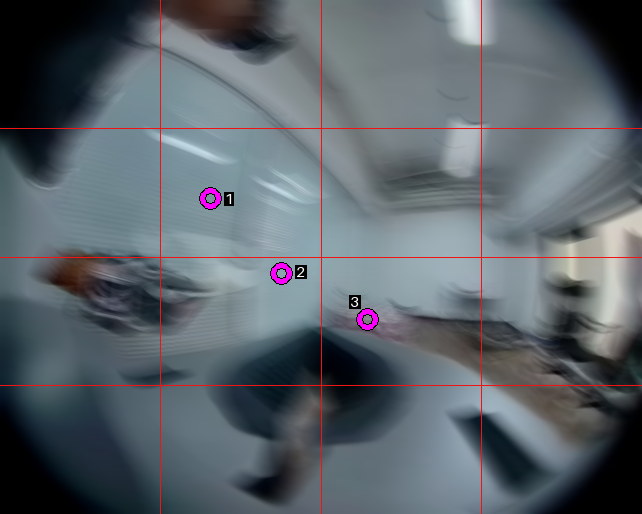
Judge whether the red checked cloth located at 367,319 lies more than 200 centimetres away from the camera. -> No
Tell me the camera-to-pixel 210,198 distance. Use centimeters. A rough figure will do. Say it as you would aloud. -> Seventy centimetres
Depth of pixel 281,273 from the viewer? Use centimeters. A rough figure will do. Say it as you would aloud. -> One hundred fifteen centimetres
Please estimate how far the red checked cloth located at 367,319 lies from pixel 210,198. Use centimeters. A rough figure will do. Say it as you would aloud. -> One hundred forty-seven centimetres
